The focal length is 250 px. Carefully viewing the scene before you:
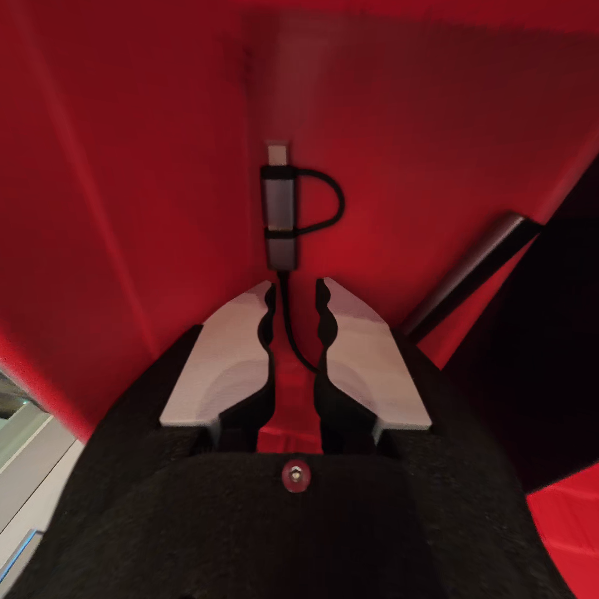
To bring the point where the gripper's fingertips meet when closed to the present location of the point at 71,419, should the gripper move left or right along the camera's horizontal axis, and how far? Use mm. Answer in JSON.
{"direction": "left", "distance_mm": 52}

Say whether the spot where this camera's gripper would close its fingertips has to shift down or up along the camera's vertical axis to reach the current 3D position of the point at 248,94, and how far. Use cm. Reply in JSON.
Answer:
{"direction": "up", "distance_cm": 6.9}

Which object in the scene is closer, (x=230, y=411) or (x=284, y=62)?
(x=230, y=411)

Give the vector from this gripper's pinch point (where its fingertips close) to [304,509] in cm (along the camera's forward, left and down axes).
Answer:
(-9.9, -0.2, 4.6)

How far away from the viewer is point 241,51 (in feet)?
0.283

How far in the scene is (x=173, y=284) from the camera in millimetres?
80

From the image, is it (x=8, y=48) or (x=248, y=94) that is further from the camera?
(x=248, y=94)

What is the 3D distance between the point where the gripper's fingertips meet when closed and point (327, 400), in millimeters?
82

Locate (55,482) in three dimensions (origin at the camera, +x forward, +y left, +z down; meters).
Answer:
(2.200, 2.134, 1.599)

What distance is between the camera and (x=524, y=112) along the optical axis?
8.7 cm

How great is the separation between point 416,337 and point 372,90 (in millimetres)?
115

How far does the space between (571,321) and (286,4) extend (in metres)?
0.143

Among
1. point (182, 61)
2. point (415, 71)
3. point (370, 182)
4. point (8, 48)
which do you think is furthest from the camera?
point (370, 182)

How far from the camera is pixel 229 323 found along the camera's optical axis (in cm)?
9.5

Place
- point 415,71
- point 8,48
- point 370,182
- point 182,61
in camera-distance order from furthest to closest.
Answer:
point 370,182
point 415,71
point 182,61
point 8,48

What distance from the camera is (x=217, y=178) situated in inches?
3.55

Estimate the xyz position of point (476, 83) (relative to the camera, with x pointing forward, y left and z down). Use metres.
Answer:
(0.085, -0.060, -0.073)

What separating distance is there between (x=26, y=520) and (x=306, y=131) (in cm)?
341.9

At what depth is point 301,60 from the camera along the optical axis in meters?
0.088

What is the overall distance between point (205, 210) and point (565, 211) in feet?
0.450

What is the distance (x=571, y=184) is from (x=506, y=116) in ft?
0.127

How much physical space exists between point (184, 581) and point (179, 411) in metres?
0.033

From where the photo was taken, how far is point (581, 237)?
91 millimetres

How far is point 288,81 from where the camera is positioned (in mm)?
92

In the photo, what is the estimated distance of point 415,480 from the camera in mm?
49

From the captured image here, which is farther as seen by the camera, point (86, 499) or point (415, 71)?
point (415, 71)

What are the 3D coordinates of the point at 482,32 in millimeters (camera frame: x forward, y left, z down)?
(78, -57, -83)
